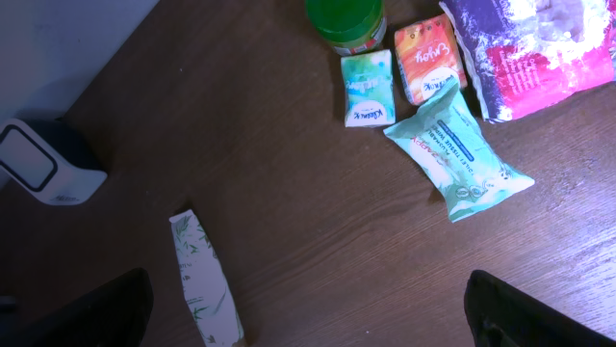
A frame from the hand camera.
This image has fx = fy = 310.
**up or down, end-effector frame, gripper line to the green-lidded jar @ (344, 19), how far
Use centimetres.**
up 8.0 centimetres

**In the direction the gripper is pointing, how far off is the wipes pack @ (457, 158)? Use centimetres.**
20.1 centimetres

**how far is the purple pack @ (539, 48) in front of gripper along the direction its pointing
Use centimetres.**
19.4 centimetres

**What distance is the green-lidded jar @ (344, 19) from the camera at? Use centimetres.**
27.1 centimetres

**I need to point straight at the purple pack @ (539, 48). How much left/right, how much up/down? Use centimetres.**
right 18.5 centimetres, up 5.9 centimetres

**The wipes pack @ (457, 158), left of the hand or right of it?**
right

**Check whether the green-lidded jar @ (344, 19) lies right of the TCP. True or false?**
true

